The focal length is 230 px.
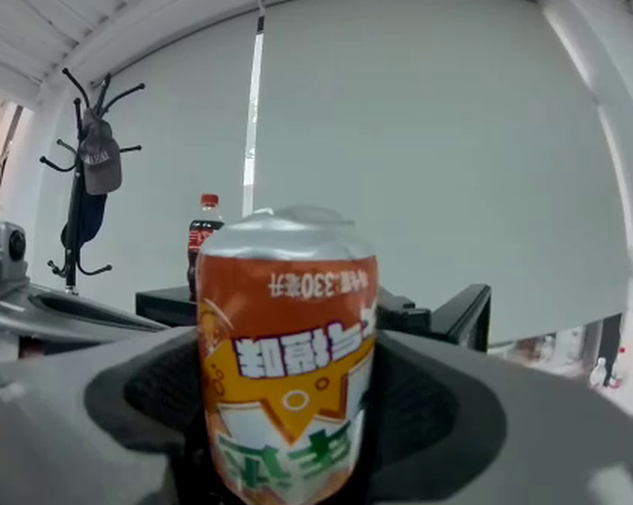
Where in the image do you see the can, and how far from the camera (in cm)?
(286,354), 5.6 cm

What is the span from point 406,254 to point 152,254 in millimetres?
1113

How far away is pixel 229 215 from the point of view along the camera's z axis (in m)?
0.879

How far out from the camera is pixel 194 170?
909mm

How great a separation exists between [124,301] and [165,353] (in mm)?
1358

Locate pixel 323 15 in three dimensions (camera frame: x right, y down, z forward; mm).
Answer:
(76, -1202, 810)

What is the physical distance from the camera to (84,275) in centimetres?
105.2

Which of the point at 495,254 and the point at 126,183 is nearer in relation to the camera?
the point at 495,254

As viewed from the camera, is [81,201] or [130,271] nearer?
[81,201]

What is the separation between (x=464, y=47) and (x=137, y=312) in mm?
1449

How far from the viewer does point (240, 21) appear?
0.891 metres

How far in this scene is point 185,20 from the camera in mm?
891

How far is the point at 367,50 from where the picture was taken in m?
0.780

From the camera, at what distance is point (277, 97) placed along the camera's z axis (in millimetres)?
846

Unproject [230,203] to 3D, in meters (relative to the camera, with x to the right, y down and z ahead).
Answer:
(-0.351, -0.198, 0.878)

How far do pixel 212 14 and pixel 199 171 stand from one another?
1.157 metres

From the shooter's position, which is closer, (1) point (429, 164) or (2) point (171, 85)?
(1) point (429, 164)

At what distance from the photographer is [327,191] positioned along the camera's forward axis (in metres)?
0.814
